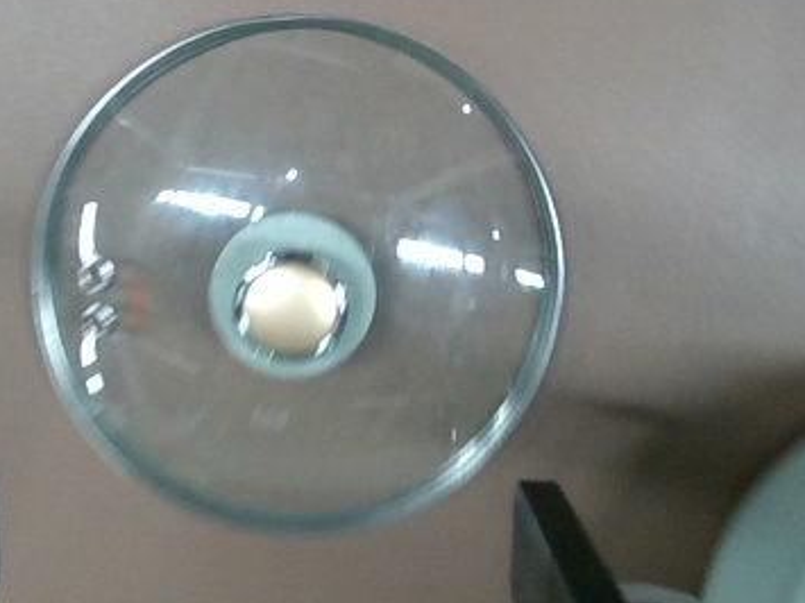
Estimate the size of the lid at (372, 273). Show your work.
Real size ≈ 24.1 cm
Edge pixels: (35, 273), (561, 273)
Apparent size = 561 − 35 = 526 px
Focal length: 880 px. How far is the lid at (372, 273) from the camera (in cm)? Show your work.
Depth = focal length × real size / apparent size = 880 × 24.1 / 526 = 40.3 cm
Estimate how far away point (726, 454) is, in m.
0.41
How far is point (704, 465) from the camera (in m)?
0.41
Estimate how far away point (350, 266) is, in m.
0.37
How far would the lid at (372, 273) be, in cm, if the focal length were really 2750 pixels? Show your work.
Depth = focal length × real size / apparent size = 2750 × 24.1 / 526 = 126.0 cm
